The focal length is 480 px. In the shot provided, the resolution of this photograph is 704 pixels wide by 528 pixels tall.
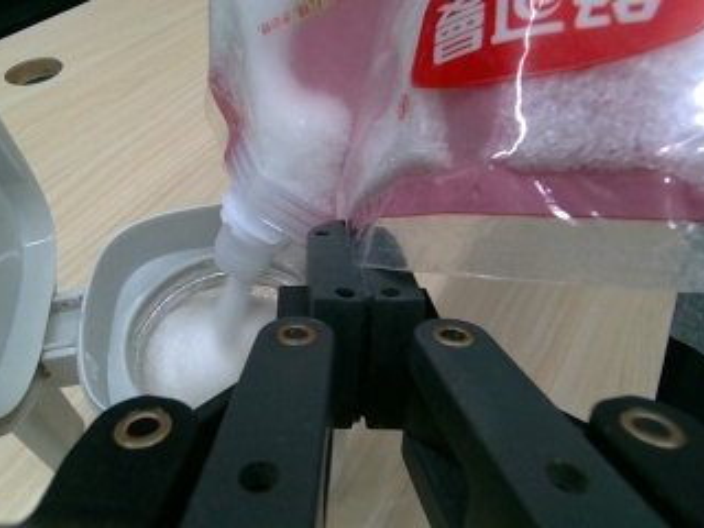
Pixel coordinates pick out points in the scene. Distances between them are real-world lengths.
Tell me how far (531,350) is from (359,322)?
0.596ft

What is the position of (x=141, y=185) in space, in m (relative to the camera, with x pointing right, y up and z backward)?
(-0.141, 0.052, -0.308)

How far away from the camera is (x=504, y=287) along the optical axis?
0.881 feet

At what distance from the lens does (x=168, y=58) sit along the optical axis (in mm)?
422

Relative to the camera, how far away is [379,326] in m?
0.087

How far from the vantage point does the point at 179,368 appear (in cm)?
13.8

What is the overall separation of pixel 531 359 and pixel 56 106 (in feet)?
1.284

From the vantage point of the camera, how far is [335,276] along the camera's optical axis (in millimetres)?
96

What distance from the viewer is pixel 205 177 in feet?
1.041

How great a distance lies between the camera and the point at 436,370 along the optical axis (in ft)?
0.232

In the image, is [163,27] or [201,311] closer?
[201,311]

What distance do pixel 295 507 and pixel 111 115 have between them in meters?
0.390

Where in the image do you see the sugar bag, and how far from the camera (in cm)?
(533, 122), 8.4 cm

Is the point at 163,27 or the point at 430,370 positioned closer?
the point at 430,370

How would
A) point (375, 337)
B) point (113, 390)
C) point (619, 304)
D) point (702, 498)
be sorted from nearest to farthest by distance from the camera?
1. point (702, 498)
2. point (375, 337)
3. point (113, 390)
4. point (619, 304)

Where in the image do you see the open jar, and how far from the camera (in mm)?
[179, 339], 147 mm

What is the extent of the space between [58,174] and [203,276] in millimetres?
227

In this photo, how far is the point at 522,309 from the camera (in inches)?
10.22

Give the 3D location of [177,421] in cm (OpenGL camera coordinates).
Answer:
(-2.3, -2.0, -6.0)
